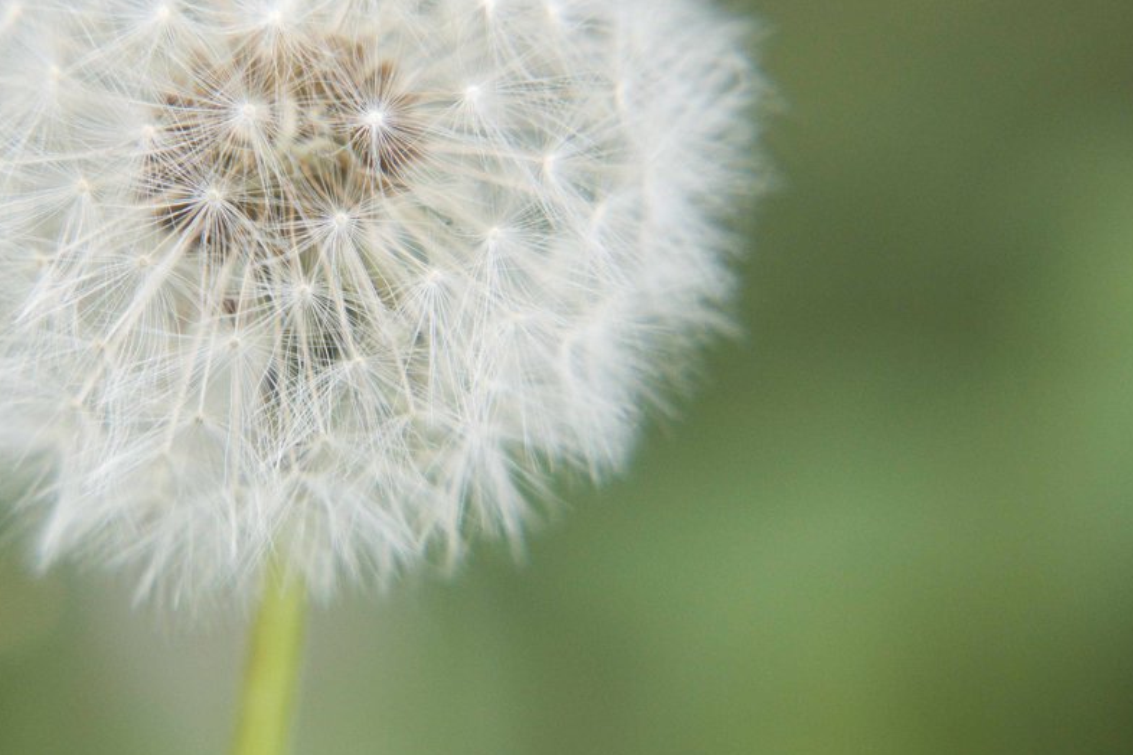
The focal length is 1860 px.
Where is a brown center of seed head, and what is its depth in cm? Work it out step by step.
Location: (278, 147)
Endpoints: (147, 196), (414, 95)
Apparent size = sqrt((414 - 147)**2 + (196 - 95)**2) = 285 px
Physical size ~ 1.3 cm
Depth = focal length * physical size / apparent size = 1860 * 1.3 / 285 = 8.5 cm
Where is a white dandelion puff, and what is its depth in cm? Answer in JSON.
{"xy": [281, 147], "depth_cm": 8.6}
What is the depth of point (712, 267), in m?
0.10
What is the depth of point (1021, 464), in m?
0.12
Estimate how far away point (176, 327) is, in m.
0.09
